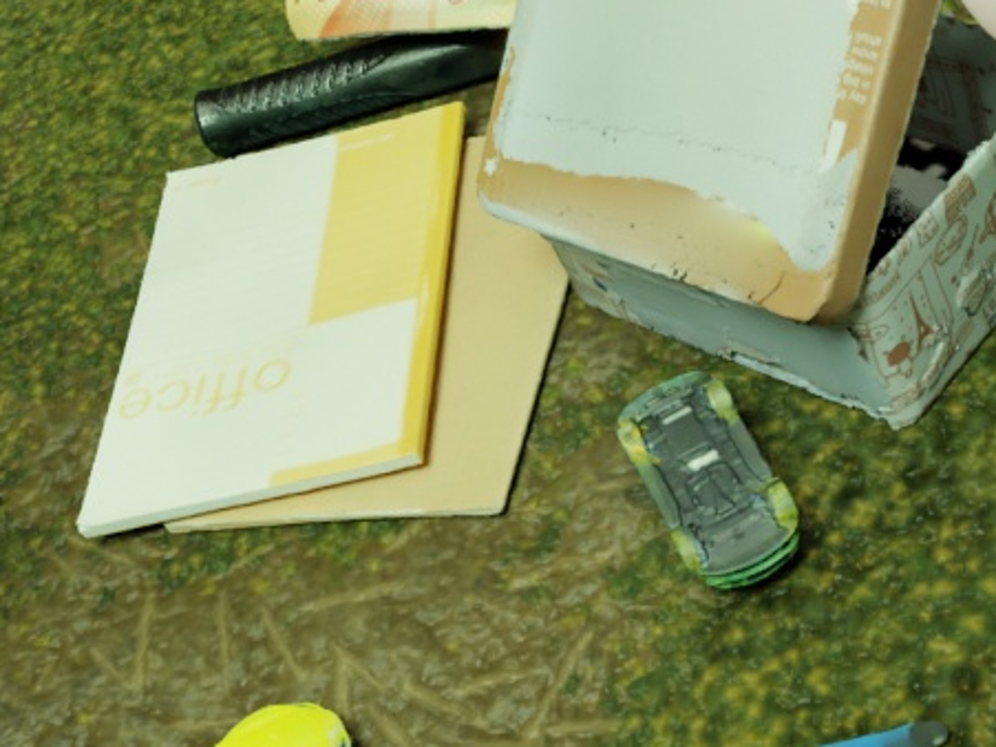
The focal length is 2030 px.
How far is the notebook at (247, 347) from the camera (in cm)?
83.2
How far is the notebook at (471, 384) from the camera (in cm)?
82.2
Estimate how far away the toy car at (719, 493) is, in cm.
69.5
